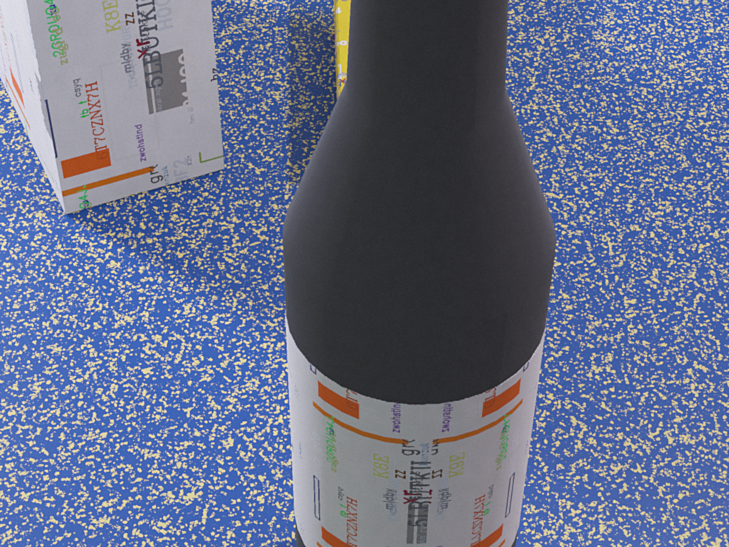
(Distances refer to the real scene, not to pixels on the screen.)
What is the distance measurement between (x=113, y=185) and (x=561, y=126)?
17.5 centimetres

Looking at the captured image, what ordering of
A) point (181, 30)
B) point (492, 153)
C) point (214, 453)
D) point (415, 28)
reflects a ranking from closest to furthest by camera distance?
1. point (415, 28)
2. point (492, 153)
3. point (214, 453)
4. point (181, 30)

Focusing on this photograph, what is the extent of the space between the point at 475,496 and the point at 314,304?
69mm

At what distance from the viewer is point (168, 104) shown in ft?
1.69

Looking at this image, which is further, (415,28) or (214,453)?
(214,453)

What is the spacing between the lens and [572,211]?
530mm

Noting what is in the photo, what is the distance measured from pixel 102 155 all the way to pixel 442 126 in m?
0.26

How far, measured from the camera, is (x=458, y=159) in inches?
11.11

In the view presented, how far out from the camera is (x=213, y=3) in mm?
626

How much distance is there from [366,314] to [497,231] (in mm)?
32

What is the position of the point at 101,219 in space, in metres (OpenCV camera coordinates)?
(-0.095, -0.020, 0.526)

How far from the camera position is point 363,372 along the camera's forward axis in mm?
309

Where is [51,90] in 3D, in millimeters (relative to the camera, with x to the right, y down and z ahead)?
(-106, -62, 489)

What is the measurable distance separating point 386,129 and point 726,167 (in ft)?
0.98

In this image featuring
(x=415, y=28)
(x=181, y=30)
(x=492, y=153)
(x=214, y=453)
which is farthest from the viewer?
(x=181, y=30)

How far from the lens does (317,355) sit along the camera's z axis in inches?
12.46

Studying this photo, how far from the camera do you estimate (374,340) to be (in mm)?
301

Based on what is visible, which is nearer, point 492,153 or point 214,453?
point 492,153

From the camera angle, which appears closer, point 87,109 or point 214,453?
point 214,453

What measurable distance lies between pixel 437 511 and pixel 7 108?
1.004ft

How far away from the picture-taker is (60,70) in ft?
1.59

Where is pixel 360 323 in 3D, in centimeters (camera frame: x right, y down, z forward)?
(-0.1, 1.0, 29.9)

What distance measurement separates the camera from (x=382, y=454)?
0.33 metres
